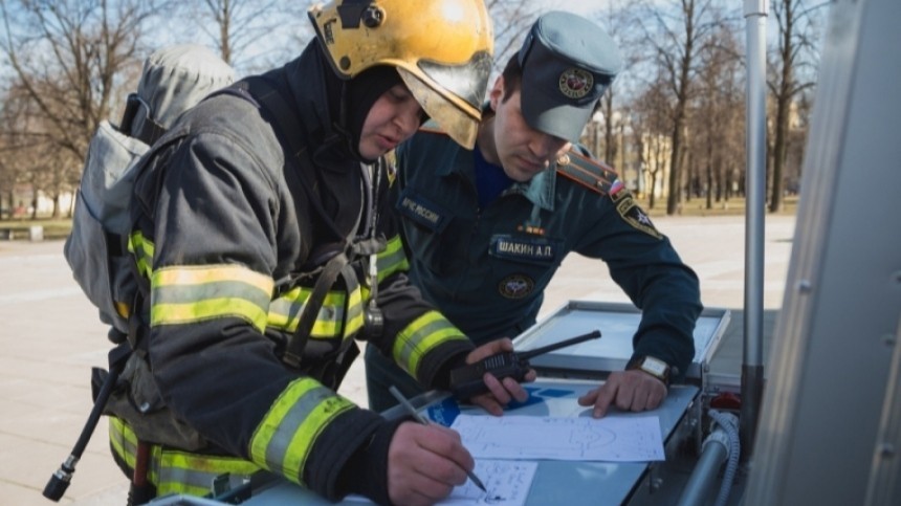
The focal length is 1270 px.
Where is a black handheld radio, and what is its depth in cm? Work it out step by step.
Position in the image: (503, 367)
Endpoints: (451, 387), (599, 331)
Apparent size = sqrt((599 - 451)^2 + (387 - 331)^2) = 158 px
Actual size ≈ 27.3 cm
Depth = focal length * actual size / apparent size = 1270 * 27.3 / 158 = 219.4 cm
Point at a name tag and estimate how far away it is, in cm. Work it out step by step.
Position in the image: (524, 248)
Endpoints: (491, 245), (556, 251)
Apparent size = sqrt((556 - 491)^2 + (251 - 245)^2) = 65 px
Actual size ≈ 13.7 cm
Depth = focal length * actual size / apparent size = 1270 * 13.7 / 65 = 267.7 cm
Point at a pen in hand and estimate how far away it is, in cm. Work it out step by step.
Position in the image: (425, 422)
Endpoints: (390, 387), (487, 492)
Apparent size = sqrt((487 - 390)^2 + (492 - 387)^2) = 143 px
Actual size ≈ 22.3 cm
Depth = focal length * actual size / apparent size = 1270 * 22.3 / 143 = 198.0 cm
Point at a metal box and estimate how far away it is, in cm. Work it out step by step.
Position in the image: (610, 338)
Endpoints: (513, 341), (725, 330)
Apparent size = sqrt((725 - 513)^2 + (341 - 330)^2) = 212 px
Actual size ≈ 42.5 cm
Depth = focal length * actual size / apparent size = 1270 * 42.5 / 212 = 254.6 cm
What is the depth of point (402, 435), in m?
1.75
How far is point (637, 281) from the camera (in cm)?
259.0
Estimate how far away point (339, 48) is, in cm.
206.2
